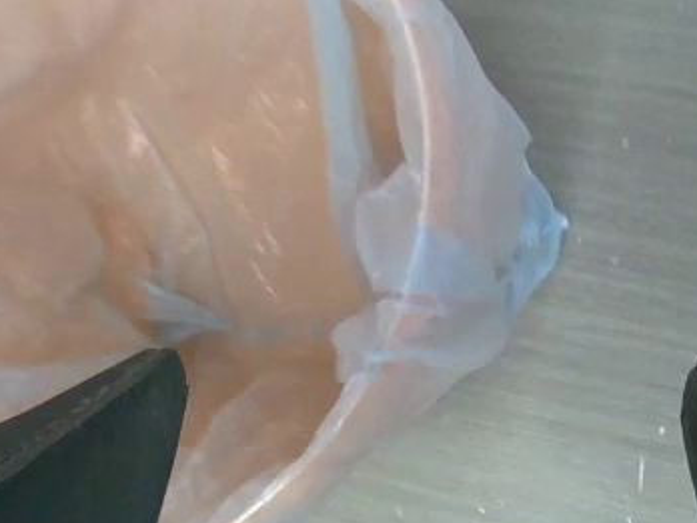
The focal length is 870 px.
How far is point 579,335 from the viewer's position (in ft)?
1.482

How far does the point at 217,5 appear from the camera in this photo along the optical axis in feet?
1.198

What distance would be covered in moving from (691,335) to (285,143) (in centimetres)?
23.0

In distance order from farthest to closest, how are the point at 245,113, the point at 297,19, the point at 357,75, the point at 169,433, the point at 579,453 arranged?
the point at 579,453 → the point at 245,113 → the point at 297,19 → the point at 357,75 → the point at 169,433

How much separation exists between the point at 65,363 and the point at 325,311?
0.134 metres

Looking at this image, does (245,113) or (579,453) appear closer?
(245,113)

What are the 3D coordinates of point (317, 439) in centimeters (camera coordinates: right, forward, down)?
(-0.7, 23.0, 4.7)

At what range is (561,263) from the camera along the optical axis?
458 millimetres

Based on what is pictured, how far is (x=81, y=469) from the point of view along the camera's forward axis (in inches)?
4.43

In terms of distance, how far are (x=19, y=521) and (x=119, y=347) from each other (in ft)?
1.106

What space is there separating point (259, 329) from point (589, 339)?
17.5 cm

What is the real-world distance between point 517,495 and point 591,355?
8.4cm

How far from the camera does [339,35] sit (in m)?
0.284

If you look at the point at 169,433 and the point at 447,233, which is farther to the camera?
the point at 447,233

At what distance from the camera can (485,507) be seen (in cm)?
45.7

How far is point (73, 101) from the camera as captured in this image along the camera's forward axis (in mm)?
408

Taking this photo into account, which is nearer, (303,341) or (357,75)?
(357,75)

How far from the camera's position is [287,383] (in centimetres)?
43.5

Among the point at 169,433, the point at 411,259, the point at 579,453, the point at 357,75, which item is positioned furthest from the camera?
the point at 579,453

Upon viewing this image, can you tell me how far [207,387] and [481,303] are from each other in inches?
9.05

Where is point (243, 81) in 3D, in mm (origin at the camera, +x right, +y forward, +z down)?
(-46, 395, -81)

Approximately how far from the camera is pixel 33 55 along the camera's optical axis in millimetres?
364

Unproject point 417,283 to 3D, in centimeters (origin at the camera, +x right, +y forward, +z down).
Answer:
(1.9, 22.8, 0.6)
